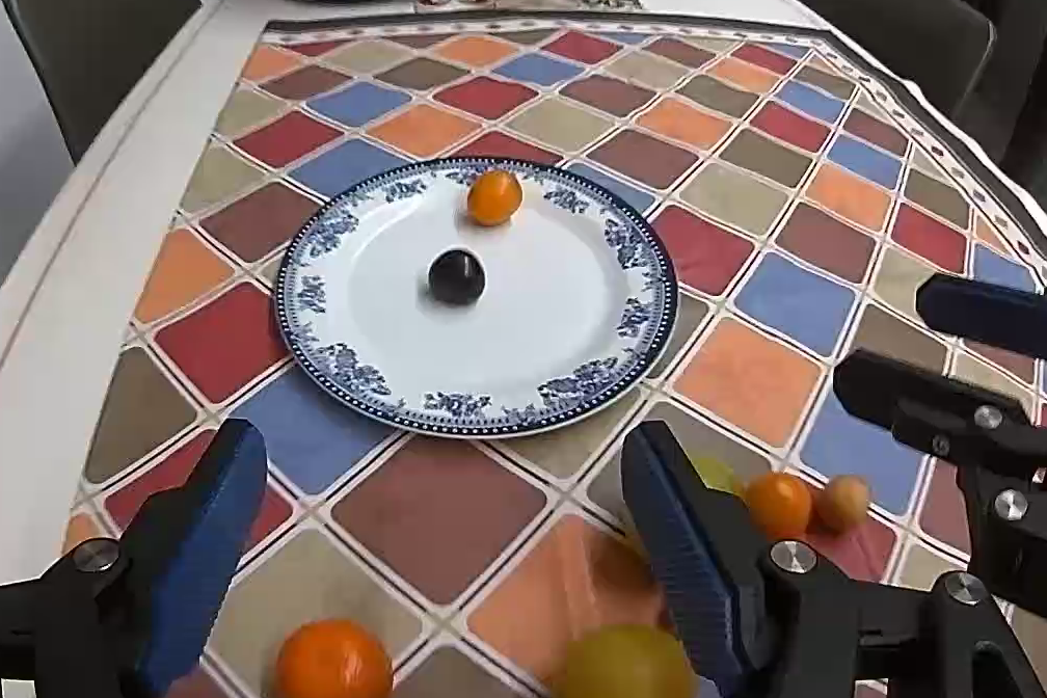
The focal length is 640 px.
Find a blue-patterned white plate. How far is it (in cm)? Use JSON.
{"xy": [557, 331], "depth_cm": 32.4}
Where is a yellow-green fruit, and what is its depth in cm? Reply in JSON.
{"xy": [620, 690], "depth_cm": 15.8}
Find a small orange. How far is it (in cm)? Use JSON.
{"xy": [493, 195], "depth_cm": 38.2}
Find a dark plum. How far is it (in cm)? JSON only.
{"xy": [455, 277], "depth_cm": 32.9}
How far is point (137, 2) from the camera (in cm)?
79.6
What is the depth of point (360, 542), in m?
0.244
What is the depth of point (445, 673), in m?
0.201
